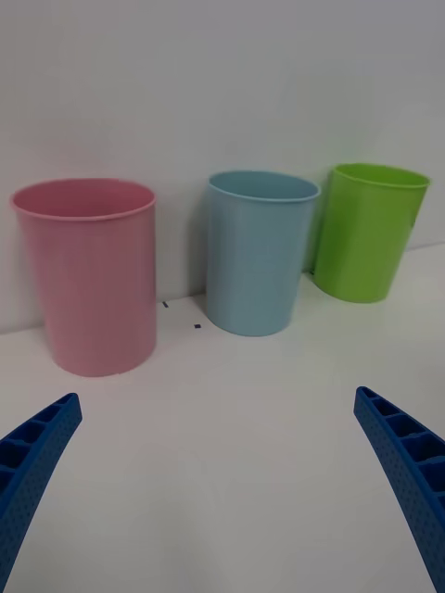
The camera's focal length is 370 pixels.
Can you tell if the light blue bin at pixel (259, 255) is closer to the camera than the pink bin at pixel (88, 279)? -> no
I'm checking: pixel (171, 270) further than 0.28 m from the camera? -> yes
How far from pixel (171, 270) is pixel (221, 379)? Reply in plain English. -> About 0.228 m, straight-line.
